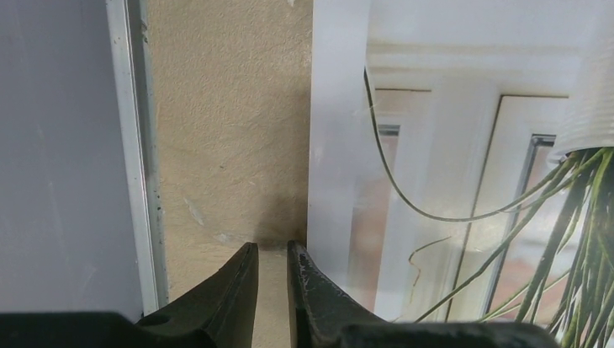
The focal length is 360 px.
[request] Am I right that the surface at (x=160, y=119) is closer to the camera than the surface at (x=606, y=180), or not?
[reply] no
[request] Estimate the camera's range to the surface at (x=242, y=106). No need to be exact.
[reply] 5 inches
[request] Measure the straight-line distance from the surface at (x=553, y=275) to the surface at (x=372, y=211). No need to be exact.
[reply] 3 inches
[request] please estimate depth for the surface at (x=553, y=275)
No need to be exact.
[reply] 5 inches
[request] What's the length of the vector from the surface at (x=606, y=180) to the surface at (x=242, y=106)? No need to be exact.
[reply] 5 inches
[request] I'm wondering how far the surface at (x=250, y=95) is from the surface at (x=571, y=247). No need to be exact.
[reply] 5 inches
